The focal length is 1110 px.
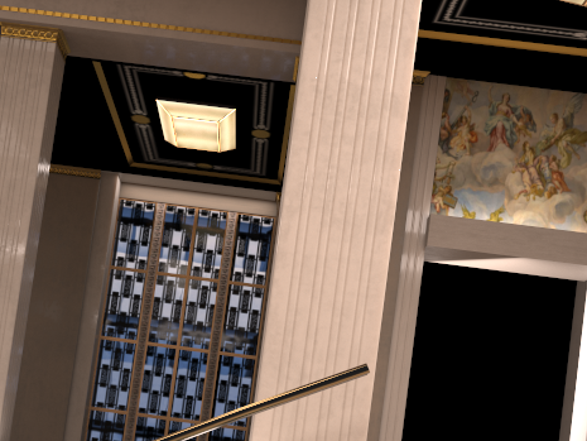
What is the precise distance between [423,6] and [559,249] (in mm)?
3309

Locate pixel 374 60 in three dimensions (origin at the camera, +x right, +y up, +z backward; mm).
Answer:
(496, 989, -7291)

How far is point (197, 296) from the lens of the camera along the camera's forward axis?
20.8 meters

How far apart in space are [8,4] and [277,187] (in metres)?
7.59

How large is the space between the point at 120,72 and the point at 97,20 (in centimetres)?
191

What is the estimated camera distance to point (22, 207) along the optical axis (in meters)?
13.5

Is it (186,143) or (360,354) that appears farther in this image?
(186,143)

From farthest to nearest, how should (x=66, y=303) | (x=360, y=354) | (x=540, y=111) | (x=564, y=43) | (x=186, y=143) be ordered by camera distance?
(x=66, y=303) → (x=186, y=143) → (x=540, y=111) → (x=564, y=43) → (x=360, y=354)

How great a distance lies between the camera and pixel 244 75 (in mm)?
14870

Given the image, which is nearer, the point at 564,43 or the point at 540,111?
the point at 564,43

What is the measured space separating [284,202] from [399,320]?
22.0ft

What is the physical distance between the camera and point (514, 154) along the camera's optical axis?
14.0 meters

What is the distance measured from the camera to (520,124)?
14101 millimetres

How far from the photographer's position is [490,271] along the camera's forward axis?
835 inches

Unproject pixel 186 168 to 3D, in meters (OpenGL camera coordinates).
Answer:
(-1.94, 0.93, -20.32)

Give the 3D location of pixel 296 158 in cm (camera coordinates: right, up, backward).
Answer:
(1, 38, -713)

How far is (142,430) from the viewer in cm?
2020

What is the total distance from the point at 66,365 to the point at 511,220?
9.30 metres

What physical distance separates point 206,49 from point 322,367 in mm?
7987

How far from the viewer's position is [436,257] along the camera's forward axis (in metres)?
14.2

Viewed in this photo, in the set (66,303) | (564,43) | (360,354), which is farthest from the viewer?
(66,303)

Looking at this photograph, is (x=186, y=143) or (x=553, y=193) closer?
(x=553, y=193)

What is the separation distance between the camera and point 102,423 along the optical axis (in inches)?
795
